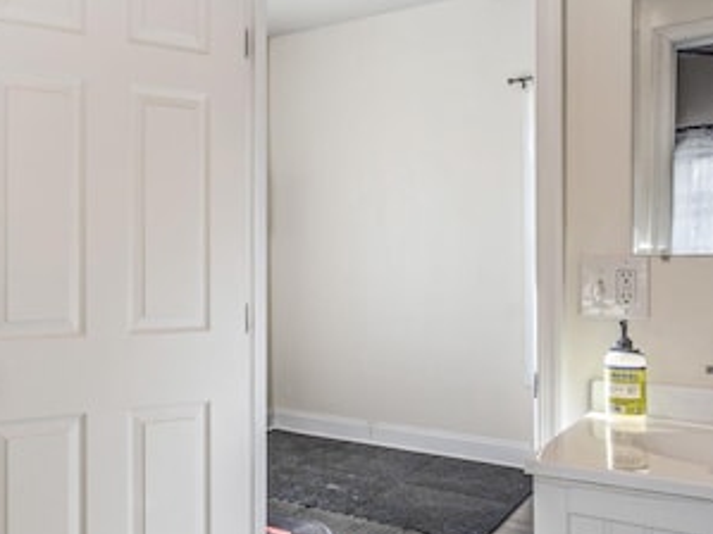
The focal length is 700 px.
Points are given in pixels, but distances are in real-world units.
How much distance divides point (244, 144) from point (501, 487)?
98.4 inches

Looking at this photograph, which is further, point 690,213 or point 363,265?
point 363,265

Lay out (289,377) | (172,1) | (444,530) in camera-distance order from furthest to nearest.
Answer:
(289,377)
(444,530)
(172,1)

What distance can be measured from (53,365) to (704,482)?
1305mm

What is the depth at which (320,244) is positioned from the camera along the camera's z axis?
4646 mm

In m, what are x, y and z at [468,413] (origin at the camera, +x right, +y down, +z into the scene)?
(0.61, 0.84, 4.15)

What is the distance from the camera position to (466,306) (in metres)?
4.17

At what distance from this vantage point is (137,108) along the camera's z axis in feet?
5.61

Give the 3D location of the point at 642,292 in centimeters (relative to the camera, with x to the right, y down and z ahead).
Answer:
(58, 5, 156)

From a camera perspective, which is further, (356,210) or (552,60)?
(356,210)

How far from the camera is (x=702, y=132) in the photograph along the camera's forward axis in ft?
5.15

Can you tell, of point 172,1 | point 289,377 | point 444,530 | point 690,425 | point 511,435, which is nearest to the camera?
point 690,425

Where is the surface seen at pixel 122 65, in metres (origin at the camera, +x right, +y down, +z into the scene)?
(-0.59, -0.50, 1.69)

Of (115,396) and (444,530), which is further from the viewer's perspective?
(444,530)

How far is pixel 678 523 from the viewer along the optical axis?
1120mm

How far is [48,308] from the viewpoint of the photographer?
158 cm

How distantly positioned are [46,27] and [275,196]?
3.22 meters

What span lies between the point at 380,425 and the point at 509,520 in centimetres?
128

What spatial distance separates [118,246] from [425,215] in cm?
281

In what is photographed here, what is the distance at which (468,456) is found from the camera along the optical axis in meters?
4.14

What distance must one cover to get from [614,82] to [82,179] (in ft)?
3.98

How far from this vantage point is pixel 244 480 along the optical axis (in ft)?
6.21

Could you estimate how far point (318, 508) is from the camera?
330 cm
